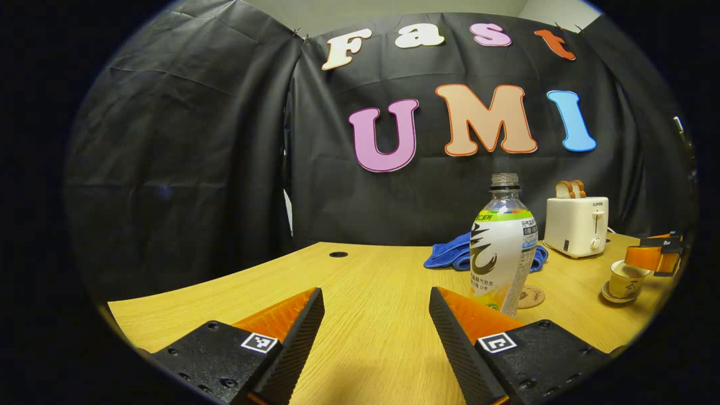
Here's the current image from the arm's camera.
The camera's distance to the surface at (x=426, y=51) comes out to 68.5cm.
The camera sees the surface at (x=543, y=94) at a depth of 51.3cm.
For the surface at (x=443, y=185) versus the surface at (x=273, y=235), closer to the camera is the surface at (x=443, y=185).
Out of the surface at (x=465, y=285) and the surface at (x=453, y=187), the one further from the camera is the surface at (x=453, y=187).
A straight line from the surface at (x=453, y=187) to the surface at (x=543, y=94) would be 61.9cm long.
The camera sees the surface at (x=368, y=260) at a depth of 56.2cm.
